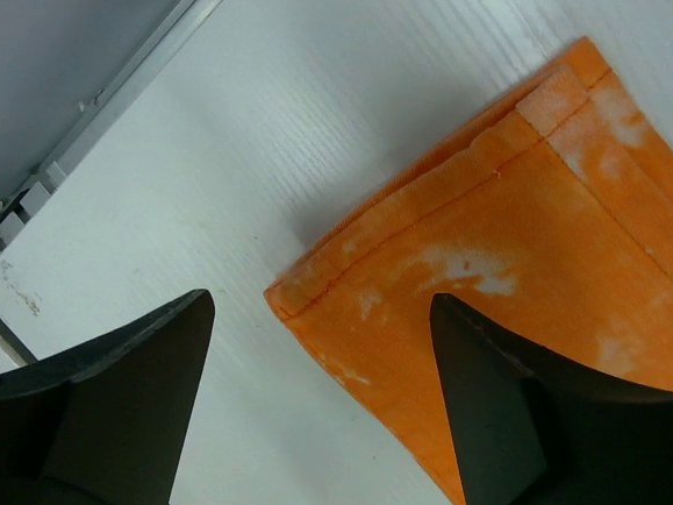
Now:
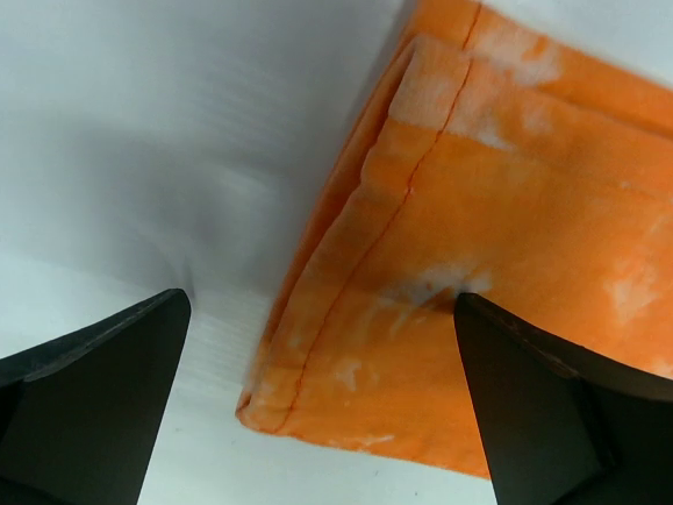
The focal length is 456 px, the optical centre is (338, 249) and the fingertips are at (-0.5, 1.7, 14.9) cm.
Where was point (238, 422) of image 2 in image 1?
[264, 292]
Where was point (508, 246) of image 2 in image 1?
[543, 259]
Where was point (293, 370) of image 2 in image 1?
[334, 270]
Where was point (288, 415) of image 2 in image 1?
[308, 306]
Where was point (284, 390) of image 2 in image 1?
[319, 281]
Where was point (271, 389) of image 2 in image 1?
[311, 274]
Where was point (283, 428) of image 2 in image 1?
[295, 318]
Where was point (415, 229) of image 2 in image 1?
[484, 209]
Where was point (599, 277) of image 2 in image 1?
[596, 326]
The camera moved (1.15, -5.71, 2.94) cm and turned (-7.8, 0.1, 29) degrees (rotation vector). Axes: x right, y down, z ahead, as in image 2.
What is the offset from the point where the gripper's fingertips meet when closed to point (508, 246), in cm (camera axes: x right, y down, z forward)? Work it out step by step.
Match in image 1: (543, 259)
Lens distortion: small
Without the rotation = (543, 259) rotated by (7.8, -0.1, -29) degrees = (510, 96)
Disparity in y = 96 - 246 = -150 px
Pixels from centre = 96 - 249 = -153 px
Depth = (focal length * move down - pixels from centre * move ahead) / disparity = (456 * (-5.71) - (-153) * 2.94) / (-150) = (-2603.76 - (-449.82)) / (-150) = -2153.94 / (-150) = 14.4 cm
Right of the camera = (x - centre x) * depth / focal length = (508 - 338) * 14.4 / 456 = 5.4 cm
Down from the camera = (y - centre y) * depth / focal length = (246 - 249) * 14.4 / 456 = -0.1 cm
From the fingertips = (right, down, depth) - fingertips = (5.4, -0.1, 14.4) - (-0.5, 1.7, 14.9) = (5.9, -1.8, -0.5) cm
If I closed now, would that point be between the fingertips? no
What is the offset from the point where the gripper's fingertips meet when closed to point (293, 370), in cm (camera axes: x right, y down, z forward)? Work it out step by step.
Match in image 1: (334, 270)
Lens distortion: small
Without the rotation = (334, 270) rotated by (7.8, -0.1, -29) degrees = (329, 210)
Disparity in y = 210 - 370 = -160 px
Pixels from centre = 210 - 249 = -39 px
Depth = (focal length * move down - pixels from centre * move ahead) / disparity = (456 * (-5.71) - (-39) * 2.94) / (-160) = (-2603.76 - (-114.66)) / (-160) = -2489.1 / (-160) = 15.6 cm
Right of the camera = (x - centre x) * depth / focal length = (293 - 338) * 15.6 / 456 = -1.5 cm
Down from the camera = (y - centre y) * depth / focal length = (370 - 249) * 15.6 / 456 = 4.1 cm
From the fingertips = (right, down, depth) - fingertips = (-1.5, 4.1, 15.6) - (-0.5, 1.7, 14.9) = (-1.0, 2.4, 0.7) cm
If I closed now, would that point be between the fingertips? no
